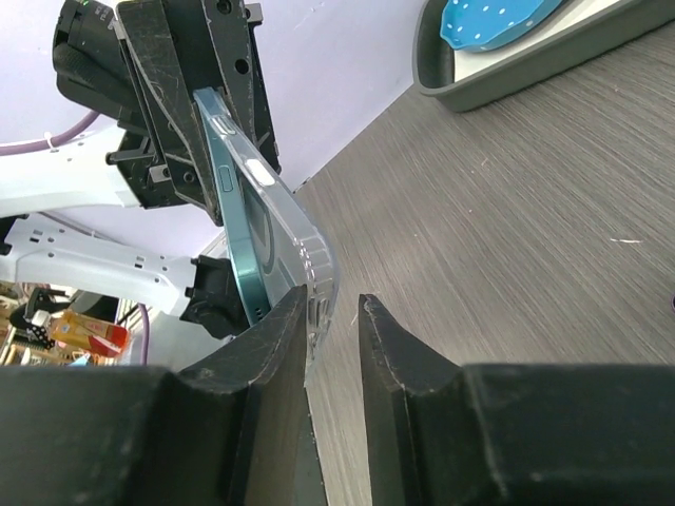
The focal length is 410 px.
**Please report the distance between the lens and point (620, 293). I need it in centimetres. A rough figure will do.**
Roughly 33 centimetres.

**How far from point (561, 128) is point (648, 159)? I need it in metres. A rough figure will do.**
Close to 0.10 metres.

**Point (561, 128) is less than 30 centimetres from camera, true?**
No.

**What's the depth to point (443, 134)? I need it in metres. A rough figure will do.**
Estimated at 0.56 metres.

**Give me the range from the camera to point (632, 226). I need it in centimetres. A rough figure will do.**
35 centimetres.

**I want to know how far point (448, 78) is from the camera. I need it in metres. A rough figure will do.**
Somewhere near 0.58 metres.

